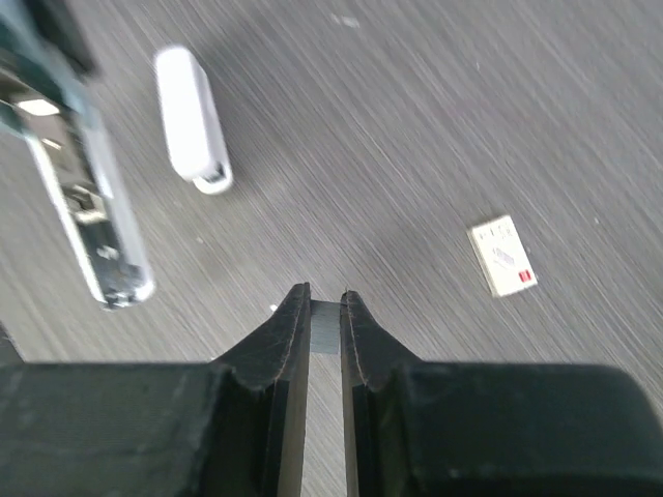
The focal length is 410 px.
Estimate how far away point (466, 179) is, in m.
0.318
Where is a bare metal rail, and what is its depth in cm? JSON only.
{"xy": [87, 222], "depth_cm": 18.0}
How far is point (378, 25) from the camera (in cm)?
32.7
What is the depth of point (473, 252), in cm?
31.4
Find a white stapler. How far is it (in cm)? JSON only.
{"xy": [192, 120], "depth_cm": 27.7}
